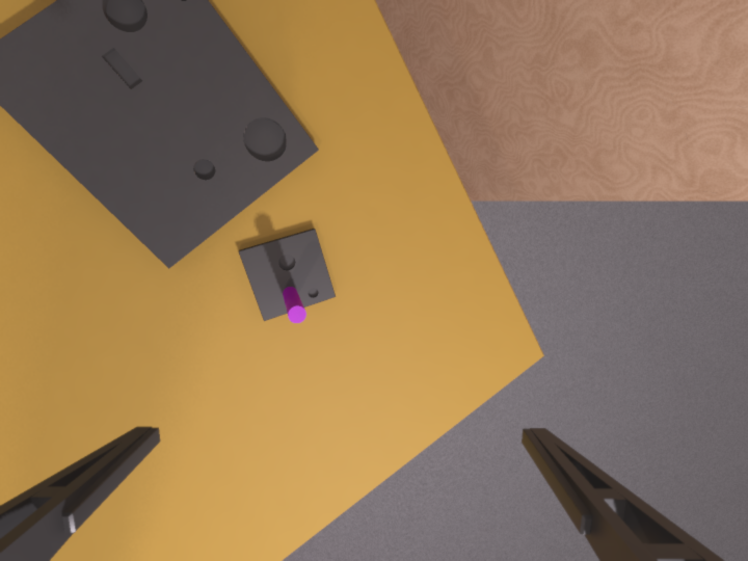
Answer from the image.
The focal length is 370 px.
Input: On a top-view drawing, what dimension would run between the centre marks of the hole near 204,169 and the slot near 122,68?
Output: Around 75 mm
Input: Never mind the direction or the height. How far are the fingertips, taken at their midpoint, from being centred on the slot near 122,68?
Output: Around 181 mm
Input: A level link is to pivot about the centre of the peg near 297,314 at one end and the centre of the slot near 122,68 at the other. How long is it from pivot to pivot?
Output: Around 185 mm
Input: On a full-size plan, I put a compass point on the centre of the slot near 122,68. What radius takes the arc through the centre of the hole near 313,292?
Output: Around 197 mm
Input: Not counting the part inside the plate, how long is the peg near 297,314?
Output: Around 60 mm
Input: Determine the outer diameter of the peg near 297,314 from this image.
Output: Around 12 mm
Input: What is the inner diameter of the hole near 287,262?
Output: Around 13 mm
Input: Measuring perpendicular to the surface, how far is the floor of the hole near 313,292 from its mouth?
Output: Around 3 mm
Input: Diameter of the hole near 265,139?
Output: Around 30 mm
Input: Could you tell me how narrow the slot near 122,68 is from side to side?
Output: Around 10 mm
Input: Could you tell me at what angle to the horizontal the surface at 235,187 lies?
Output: Around 0 deg
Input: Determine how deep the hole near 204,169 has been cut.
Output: Around 5 mm
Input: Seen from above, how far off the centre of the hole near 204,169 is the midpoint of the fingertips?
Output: Around 106 mm
